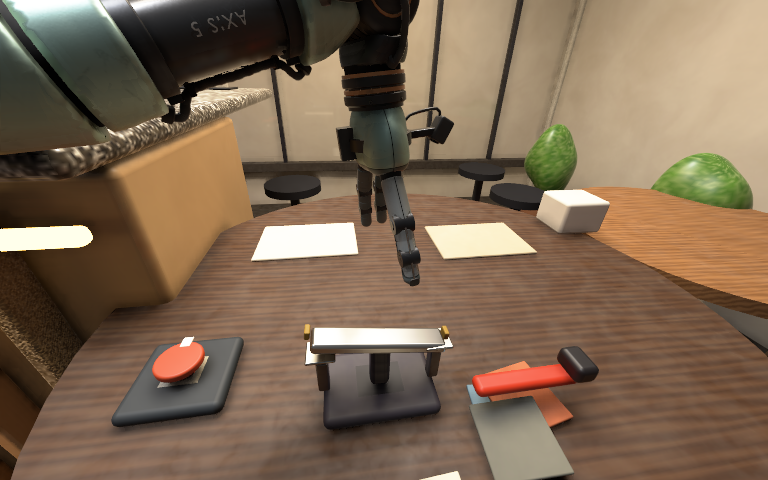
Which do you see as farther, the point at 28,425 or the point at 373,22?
the point at 28,425

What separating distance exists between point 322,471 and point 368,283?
35.4 centimetres

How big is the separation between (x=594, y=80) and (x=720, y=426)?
279.4 centimetres

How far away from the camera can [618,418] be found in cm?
39.9

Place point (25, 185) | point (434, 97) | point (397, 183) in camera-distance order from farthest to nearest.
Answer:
point (434, 97) → point (25, 185) → point (397, 183)

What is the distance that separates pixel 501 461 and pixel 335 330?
0.250 m

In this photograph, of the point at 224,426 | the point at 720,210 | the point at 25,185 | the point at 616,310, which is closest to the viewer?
the point at 224,426

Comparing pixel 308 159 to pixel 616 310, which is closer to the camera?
pixel 616 310

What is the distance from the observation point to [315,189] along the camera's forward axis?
6.079 ft

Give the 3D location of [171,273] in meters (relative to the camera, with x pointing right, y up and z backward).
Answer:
(-0.423, -0.067, -0.577)

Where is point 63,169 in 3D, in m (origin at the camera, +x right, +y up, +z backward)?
(-0.408, 0.090, -0.369)

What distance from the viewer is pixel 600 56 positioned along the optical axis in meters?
2.288

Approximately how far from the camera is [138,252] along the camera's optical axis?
511 millimetres

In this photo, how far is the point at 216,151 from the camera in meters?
0.831

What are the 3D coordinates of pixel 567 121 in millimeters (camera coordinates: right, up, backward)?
(1677, 1083, -2647)

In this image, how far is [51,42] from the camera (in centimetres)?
13.5

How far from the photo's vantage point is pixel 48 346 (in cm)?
51.2

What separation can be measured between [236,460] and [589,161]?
117.40 inches

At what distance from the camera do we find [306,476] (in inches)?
13.10

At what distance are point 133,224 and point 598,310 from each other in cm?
88.0

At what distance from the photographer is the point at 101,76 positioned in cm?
14.8

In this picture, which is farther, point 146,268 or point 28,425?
point 28,425

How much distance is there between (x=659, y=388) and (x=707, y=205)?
1.285 metres
